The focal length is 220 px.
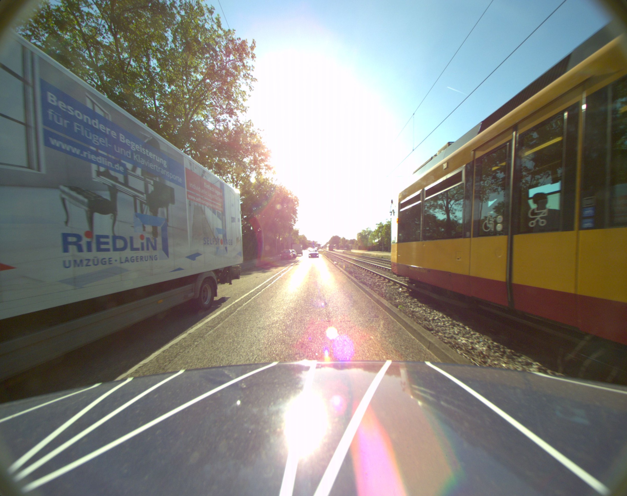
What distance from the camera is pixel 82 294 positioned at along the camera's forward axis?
2.67 meters

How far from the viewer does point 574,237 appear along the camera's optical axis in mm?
2269

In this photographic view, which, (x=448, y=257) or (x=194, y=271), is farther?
(x=194, y=271)

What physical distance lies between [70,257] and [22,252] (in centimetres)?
42

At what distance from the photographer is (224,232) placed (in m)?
6.91

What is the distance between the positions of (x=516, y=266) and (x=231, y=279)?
26.0ft

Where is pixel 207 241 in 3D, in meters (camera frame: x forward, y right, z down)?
(5.83, -2.83, -0.23)

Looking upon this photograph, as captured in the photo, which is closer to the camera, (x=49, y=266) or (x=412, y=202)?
(x=49, y=266)

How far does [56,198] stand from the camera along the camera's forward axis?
7.96ft

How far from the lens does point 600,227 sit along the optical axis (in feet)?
6.71

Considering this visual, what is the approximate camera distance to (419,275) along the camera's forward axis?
18.4 feet

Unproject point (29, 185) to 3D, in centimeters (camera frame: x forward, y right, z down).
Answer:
(221, -286, -65)

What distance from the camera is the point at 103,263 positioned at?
294 centimetres

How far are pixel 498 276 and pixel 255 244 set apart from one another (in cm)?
3336

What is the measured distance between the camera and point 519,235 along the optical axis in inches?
114

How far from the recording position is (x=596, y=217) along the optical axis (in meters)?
2.07

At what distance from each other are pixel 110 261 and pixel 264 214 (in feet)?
126

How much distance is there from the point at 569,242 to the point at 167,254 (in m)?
5.81

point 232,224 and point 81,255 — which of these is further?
point 232,224

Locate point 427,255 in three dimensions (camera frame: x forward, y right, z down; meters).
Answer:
(5.17, 2.66, 0.11)

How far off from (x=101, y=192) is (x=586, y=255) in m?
5.63

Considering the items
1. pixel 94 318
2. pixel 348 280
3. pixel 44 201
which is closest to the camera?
pixel 44 201

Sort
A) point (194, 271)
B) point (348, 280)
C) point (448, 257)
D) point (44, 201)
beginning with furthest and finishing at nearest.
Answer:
1. point (348, 280)
2. point (194, 271)
3. point (448, 257)
4. point (44, 201)
